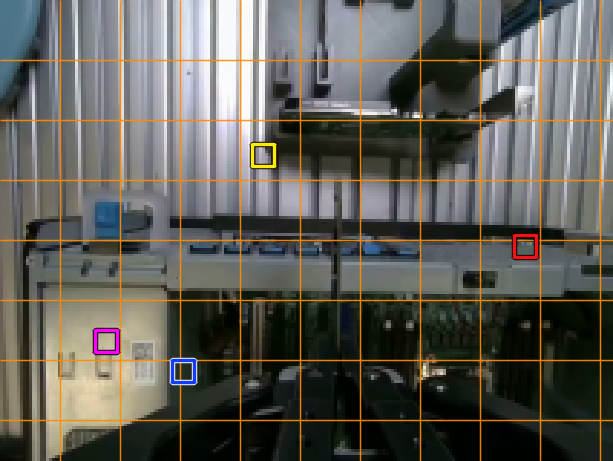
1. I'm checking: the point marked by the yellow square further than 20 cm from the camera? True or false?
true
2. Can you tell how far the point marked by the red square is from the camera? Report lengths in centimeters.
approx. 33.4 cm
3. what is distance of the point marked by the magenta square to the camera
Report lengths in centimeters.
approx. 20.4 cm
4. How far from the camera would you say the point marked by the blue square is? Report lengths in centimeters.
approx. 24.7 cm
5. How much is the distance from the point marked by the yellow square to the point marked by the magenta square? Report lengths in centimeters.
approx. 22.0 cm
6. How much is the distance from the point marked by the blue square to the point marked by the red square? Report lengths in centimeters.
approx. 29.4 cm
